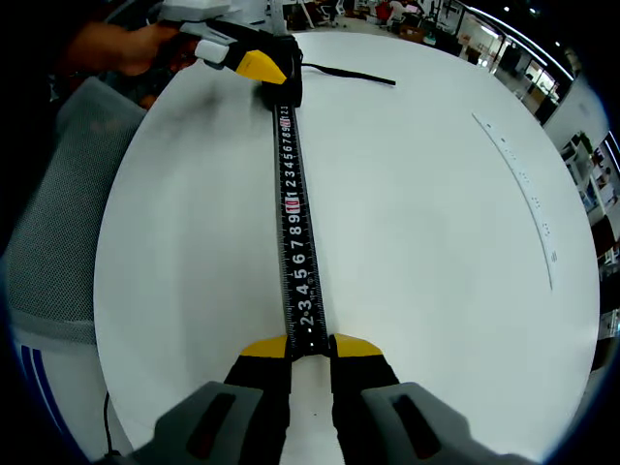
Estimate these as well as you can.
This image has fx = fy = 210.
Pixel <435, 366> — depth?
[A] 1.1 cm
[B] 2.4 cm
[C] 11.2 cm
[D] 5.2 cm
C
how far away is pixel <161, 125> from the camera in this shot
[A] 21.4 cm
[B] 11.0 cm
A
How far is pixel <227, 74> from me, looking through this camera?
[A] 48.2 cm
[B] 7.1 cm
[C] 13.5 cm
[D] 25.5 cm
D
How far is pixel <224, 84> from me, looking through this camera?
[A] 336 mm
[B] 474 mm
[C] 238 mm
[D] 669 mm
C
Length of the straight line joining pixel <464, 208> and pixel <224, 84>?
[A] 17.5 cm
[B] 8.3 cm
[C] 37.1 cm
C
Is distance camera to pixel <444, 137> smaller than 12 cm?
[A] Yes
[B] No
B
